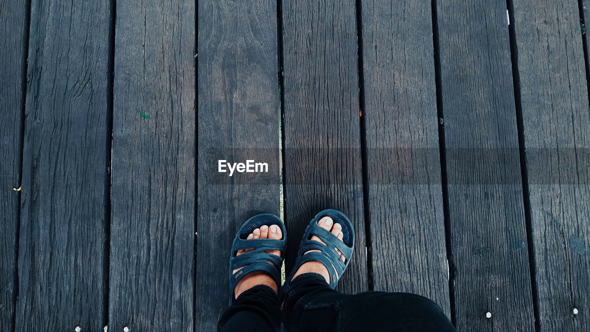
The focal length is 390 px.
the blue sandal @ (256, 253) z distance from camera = 70.4 centimetres
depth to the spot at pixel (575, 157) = 74.2 centimetres
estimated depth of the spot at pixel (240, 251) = 71.7 centimetres
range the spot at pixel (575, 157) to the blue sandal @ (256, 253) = 62.6 centimetres
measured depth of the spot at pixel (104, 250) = 70.6 centimetres
